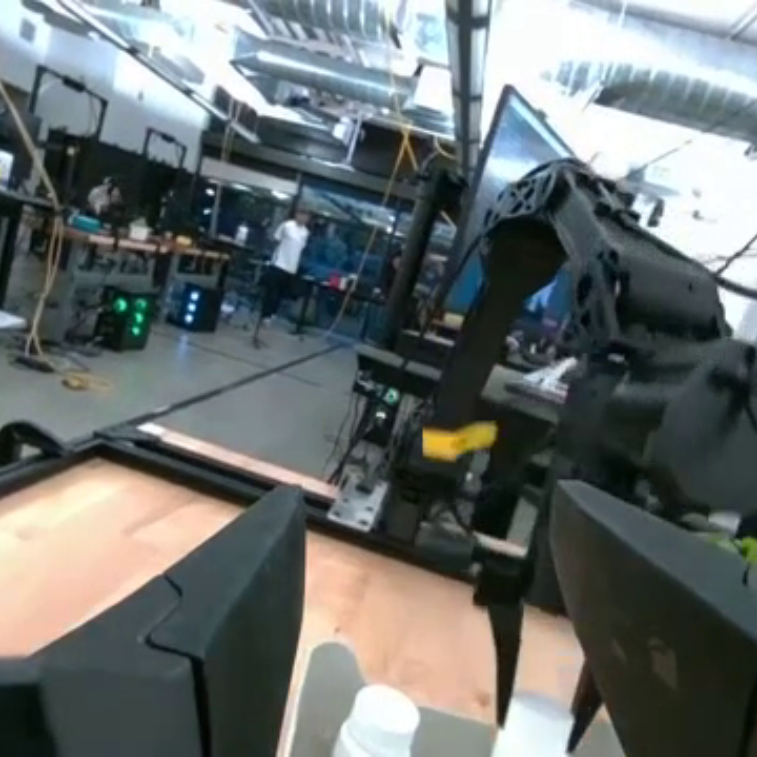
According to the wrist camera, the bottle at pixel x=381, y=724 sits relative to the claw's center line at 235 millimeters down.
The forward distance from the fingertips along the approach axis to the bottle at pixel x=381, y=724 is 179 millimeters.
